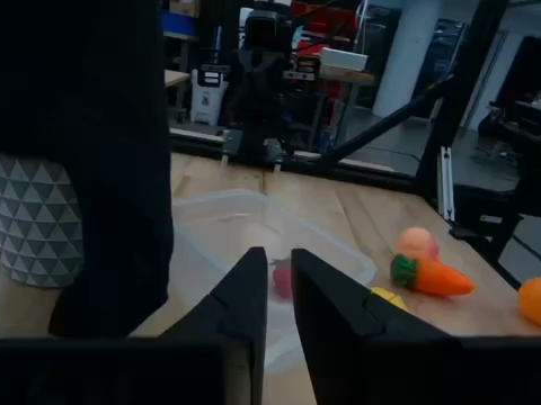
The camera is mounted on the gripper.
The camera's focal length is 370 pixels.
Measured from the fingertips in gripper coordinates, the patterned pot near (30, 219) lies 18.9 centimetres to the left, 5.8 centimetres down and 18.0 centimetres forward.
